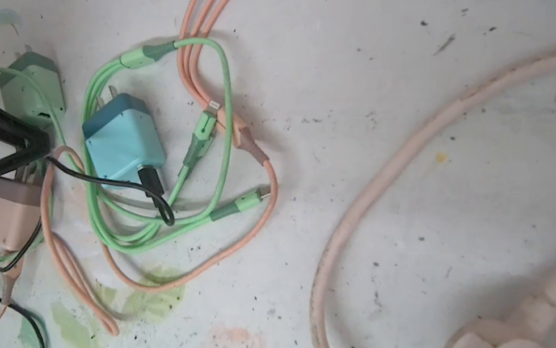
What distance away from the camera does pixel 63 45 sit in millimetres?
280

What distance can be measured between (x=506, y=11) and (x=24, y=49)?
1.103 ft

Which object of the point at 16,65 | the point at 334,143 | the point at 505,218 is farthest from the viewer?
the point at 16,65

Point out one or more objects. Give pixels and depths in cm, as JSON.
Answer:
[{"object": "blue plug", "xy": [126, 145], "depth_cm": 21.7}]

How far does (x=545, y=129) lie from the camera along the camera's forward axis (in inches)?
7.21

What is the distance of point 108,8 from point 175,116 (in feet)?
0.349

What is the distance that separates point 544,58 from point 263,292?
0.162 metres

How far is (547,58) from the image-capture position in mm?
185

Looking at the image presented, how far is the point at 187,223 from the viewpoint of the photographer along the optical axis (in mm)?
221

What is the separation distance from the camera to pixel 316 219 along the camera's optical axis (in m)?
0.206

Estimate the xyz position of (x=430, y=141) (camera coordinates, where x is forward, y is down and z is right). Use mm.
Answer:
(195, -14, 69)

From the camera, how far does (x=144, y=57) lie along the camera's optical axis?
0.798ft

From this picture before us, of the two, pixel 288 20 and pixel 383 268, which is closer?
pixel 383 268

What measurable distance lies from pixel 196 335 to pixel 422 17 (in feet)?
0.654

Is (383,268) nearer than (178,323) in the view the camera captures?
Yes

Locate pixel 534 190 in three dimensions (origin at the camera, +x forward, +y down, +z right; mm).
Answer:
(182, 7, 104)

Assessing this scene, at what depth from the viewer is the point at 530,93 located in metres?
0.186

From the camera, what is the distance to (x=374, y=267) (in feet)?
0.644
